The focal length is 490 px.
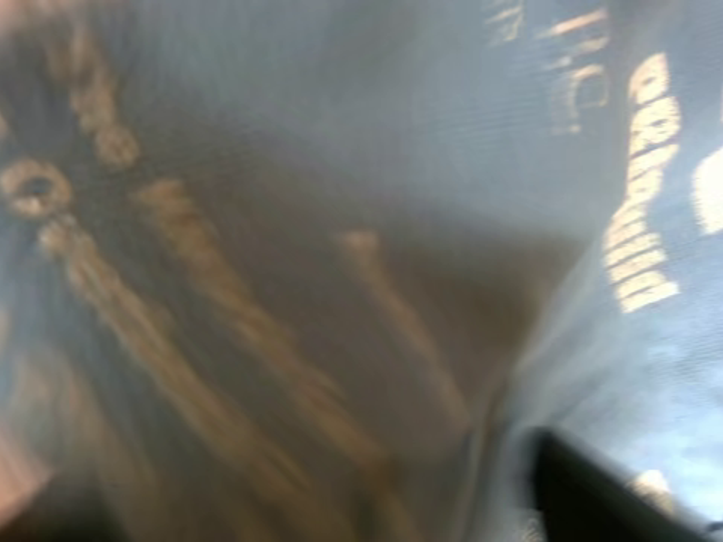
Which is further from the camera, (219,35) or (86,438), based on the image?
(86,438)

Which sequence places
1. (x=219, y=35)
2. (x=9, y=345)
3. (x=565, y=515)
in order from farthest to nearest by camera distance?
(x=9, y=345) → (x=219, y=35) → (x=565, y=515)

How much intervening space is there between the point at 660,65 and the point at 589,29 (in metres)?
0.040

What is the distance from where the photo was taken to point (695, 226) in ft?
0.839

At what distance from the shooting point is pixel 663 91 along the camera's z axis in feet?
0.803

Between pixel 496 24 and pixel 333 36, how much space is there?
8.0 centimetres

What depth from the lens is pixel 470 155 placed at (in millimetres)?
249

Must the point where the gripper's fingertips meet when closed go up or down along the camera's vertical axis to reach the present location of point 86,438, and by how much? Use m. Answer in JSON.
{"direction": "down", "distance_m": 0.061}

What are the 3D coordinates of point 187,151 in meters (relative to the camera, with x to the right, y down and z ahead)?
(-0.089, -0.061, 0.248)

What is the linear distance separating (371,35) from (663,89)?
0.490 feet

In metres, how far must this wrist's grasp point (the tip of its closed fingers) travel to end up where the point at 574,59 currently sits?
0.229

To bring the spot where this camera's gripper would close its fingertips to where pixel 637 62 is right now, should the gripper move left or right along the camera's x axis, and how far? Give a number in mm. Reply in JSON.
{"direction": "right", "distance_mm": 139}

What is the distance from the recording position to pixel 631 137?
24.8 centimetres

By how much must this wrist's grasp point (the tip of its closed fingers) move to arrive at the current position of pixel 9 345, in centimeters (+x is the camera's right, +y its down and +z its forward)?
(-19.1, 0.7, 16.9)

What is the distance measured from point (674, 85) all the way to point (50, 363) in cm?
35.9

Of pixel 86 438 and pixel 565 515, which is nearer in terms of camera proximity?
pixel 565 515

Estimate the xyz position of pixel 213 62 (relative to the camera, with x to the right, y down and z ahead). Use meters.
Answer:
(-0.073, -0.103, 0.241)

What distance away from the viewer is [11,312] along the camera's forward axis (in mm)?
261

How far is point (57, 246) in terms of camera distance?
255mm

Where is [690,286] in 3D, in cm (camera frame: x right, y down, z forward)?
(17.7, 0.9, 26.1)

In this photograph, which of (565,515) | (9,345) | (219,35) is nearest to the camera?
(565,515)

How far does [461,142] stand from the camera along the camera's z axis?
0.248 meters

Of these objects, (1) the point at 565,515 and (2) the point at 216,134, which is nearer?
(1) the point at 565,515

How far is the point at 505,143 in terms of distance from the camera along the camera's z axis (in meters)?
0.248

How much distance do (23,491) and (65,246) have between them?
15.0 centimetres

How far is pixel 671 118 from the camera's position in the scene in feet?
0.810

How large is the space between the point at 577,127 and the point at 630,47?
0.045 m
